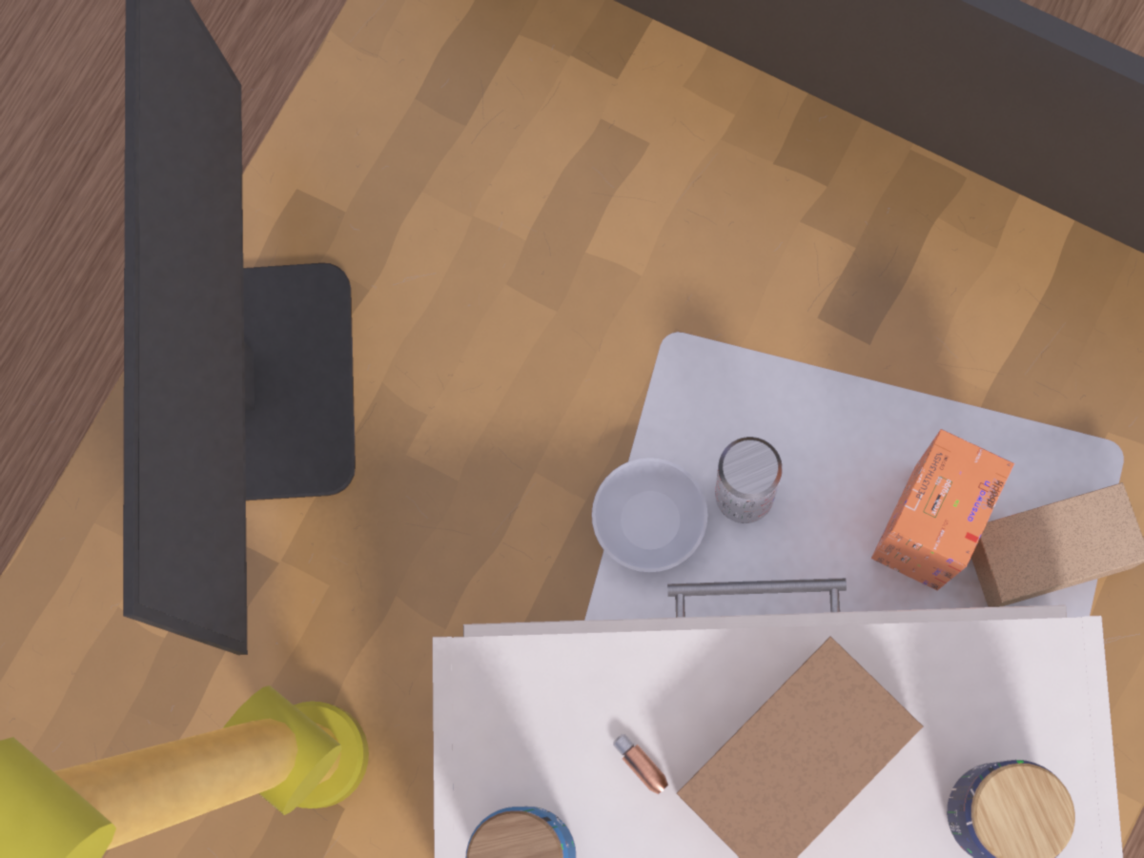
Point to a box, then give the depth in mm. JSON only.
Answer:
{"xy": [1057, 546], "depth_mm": 1496}

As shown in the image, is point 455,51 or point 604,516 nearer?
point 604,516

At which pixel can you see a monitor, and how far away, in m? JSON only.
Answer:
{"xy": [205, 347], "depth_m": 1.417}

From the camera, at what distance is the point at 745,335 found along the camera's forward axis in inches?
63.74

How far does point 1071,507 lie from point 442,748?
568mm

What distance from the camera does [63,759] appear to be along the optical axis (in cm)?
157.6

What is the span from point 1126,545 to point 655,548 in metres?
0.403

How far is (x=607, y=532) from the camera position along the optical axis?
157.2 centimetres

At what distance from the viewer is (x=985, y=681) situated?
1.376 meters

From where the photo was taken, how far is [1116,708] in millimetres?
1530

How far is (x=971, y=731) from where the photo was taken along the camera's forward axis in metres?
1.369

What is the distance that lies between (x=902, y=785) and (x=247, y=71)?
1.740 m

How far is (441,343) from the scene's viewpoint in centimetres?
163.5

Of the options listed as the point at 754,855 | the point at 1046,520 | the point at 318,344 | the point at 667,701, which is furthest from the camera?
the point at 318,344

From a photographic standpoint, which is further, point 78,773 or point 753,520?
point 753,520

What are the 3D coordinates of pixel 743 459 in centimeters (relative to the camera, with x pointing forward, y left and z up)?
(145.9, -14.1, -2.5)

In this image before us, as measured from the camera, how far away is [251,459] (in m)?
1.612

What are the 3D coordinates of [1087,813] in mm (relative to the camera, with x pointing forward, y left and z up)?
(1351, -393, -294)

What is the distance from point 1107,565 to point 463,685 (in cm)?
55.1
